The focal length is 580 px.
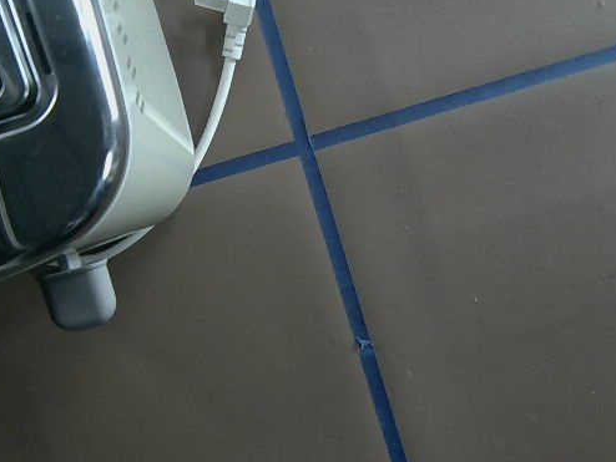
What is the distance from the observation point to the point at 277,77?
359mm

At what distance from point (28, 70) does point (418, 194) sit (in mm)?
249

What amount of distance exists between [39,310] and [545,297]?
0.322 m

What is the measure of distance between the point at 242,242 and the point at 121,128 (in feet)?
0.612

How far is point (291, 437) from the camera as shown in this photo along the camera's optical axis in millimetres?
376

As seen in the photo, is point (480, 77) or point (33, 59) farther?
point (480, 77)

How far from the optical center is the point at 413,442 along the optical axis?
0.381m

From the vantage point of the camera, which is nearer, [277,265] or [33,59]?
[33,59]

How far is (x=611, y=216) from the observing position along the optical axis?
375 mm

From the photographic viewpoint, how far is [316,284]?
1.214ft

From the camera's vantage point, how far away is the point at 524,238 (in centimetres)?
37.4

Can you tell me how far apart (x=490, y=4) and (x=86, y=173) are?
0.937 feet

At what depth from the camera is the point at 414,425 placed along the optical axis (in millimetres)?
380

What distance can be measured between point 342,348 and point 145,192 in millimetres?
189

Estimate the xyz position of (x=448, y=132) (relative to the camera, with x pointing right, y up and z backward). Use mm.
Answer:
(88, 62, -367)

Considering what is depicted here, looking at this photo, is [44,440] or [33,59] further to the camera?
[44,440]

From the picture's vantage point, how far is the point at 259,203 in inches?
14.35

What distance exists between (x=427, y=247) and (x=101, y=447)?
0.244 m

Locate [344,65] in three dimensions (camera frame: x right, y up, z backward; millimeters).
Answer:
(23, 104, -360)

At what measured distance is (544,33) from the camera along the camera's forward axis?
14.34 inches

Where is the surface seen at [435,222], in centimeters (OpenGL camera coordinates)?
(8.1, 0.6, -37.1)
